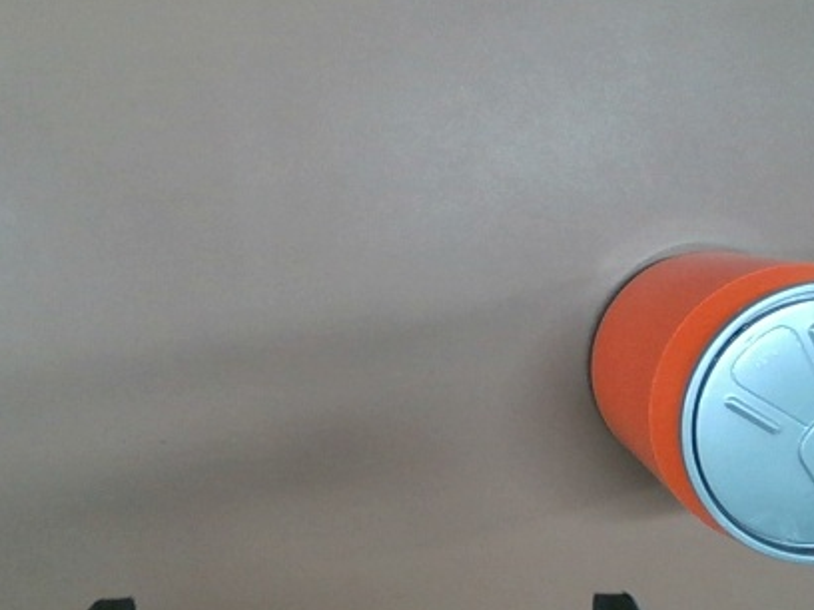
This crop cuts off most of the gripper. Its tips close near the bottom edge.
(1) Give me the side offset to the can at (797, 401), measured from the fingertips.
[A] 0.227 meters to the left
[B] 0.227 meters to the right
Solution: B
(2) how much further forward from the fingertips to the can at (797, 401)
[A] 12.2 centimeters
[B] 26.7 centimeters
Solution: B
